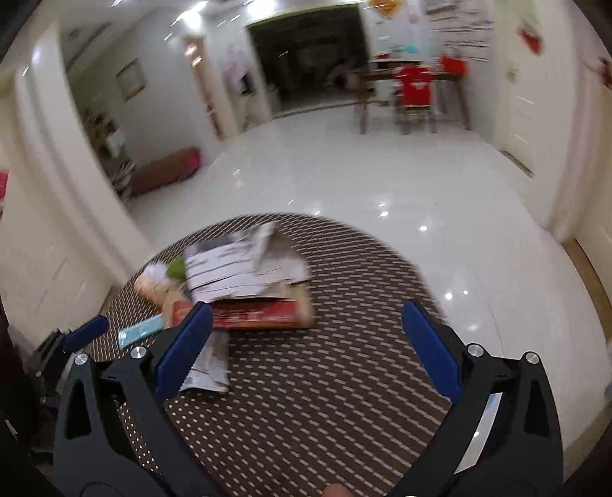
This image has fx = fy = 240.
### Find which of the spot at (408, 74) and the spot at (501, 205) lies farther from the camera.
The spot at (408, 74).

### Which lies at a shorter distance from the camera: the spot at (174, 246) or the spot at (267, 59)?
The spot at (174, 246).

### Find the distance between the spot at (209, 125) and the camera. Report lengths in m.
2.9 m.

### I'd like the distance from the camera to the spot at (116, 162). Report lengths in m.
2.7 m.

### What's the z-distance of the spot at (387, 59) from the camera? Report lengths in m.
3.0 m.

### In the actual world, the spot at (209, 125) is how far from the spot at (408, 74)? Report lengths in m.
2.7 m.

